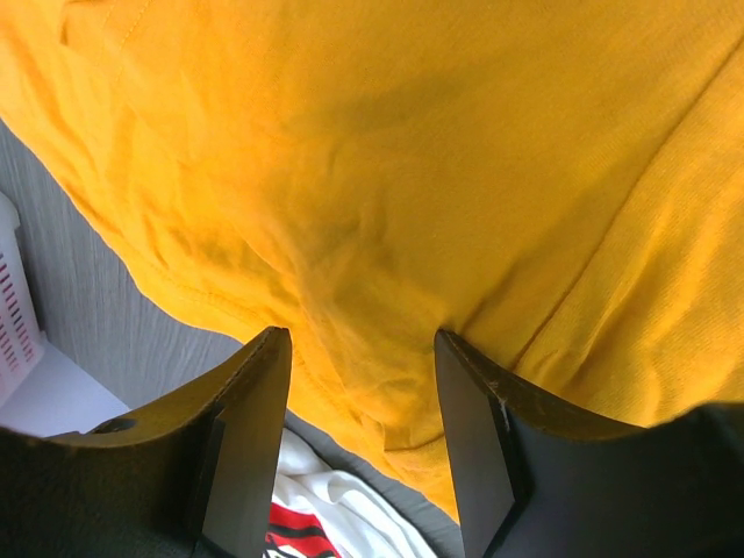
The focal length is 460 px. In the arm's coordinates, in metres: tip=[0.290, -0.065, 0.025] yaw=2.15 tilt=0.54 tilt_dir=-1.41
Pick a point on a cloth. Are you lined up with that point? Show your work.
Cloth: pixel (363, 177)
Going straight down, the gripper lands at: (362, 337)
Error right in the image: about -0.003 m
Error up in the image: about 0.052 m
Image right, in the arm's axes = (cos(yaw), sin(yaw)) = (cos(2.15), sin(2.15)) = (-0.547, 0.837)
Image up, in the arm's axes = (-sin(yaw), cos(yaw)) = (-0.837, -0.547)
Move = error right * image right + error up * image up = -0.003 * (-0.547, 0.837) + 0.052 * (-0.837, -0.547) = (-0.042, -0.031) m
New position = tip + move = (0.290, -0.065) + (-0.042, -0.031) = (0.248, -0.096) m
Length of the move = sqrt((-0.042)^2 + (-0.031)^2) = 0.052 m
Lined up (within 0.02 m)? 0.052 >= 0.02, so no
